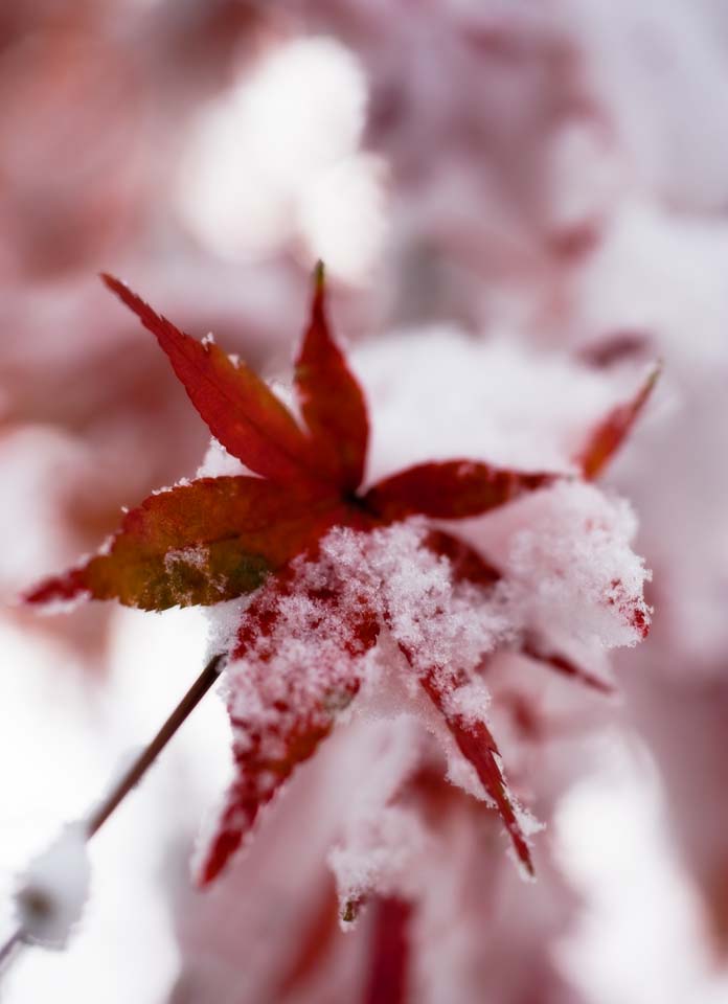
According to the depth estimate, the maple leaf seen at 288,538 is 4.1 in from the camera.
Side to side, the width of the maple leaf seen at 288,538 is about 2.5 in.
